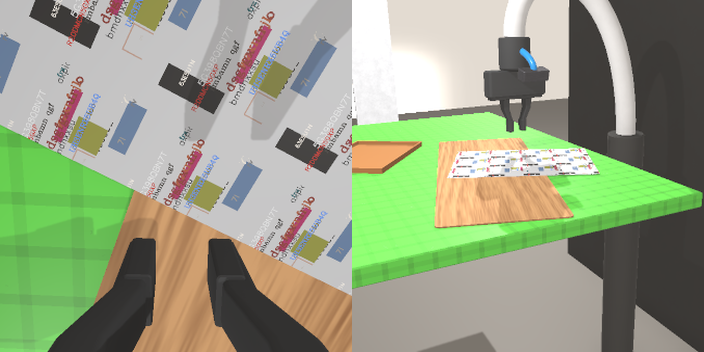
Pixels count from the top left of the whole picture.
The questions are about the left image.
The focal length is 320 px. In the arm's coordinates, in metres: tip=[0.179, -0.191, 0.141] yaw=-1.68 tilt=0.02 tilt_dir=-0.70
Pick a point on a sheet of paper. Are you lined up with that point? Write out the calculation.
Sheet of paper: pixel (239, 69)
Spot straight below the gripper: (178, 217)
Offset right in the picture ≈ 0.030 m
Offset up in the picture ≈ 0.079 m
Picture right, in the arm's axes = (cos(yaw), sin(yaw)) = (cos(-1.68), sin(-1.68)) = (-0.109, -0.994)
Picture up, in the arm's axes = (-sin(yaw), cos(yaw)) = (0.994, -0.109)
Move = offset right × picture right + offset up × picture up = 0.030 × (-0.109, -0.994) + 0.079 × (0.994, -0.109) = (0.075, -0.038) m
Goal = tip + move = (0.179, -0.191) + (0.075, -0.038) = (0.254, -0.229) m
Distance to move = √(0.075² + (-0.038)²) = 0.084 m
Lined up (within 0.02 m)? 0.084 ≥ 0.02, so no
